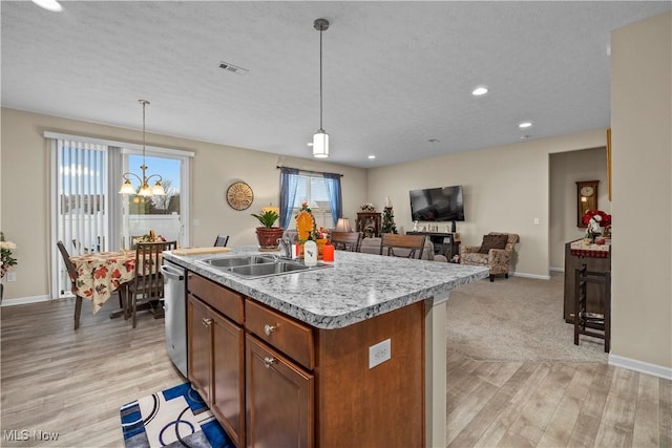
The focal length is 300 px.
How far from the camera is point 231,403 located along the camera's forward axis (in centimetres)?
150

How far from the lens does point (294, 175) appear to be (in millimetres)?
6996

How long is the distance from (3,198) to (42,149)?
2.57 feet

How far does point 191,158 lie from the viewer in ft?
18.0

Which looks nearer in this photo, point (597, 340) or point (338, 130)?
point (597, 340)

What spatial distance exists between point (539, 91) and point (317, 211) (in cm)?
514

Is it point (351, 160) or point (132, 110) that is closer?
point (132, 110)

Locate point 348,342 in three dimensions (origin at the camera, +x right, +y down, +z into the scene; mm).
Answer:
(42, 411, 1054)

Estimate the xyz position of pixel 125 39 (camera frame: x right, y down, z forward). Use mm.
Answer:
(-1672, -1467, 2414)

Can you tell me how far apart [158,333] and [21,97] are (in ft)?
10.6

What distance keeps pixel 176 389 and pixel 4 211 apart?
3.88 meters

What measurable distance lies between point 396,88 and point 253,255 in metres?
2.42

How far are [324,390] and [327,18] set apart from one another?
2352 mm

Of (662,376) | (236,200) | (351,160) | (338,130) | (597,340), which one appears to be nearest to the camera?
(662,376)

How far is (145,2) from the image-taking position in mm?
2021

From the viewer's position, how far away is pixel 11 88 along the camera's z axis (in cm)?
332

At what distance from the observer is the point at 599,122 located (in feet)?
15.1

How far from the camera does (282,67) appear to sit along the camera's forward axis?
2877 millimetres

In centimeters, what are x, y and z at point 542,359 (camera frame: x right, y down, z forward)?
(169, 111, 249)

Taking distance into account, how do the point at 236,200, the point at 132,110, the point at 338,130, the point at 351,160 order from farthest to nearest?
1. the point at 351,160
2. the point at 236,200
3. the point at 338,130
4. the point at 132,110

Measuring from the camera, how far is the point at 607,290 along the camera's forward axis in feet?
8.53

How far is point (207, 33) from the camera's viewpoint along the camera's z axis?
7.72 feet

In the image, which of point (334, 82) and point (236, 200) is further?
point (236, 200)
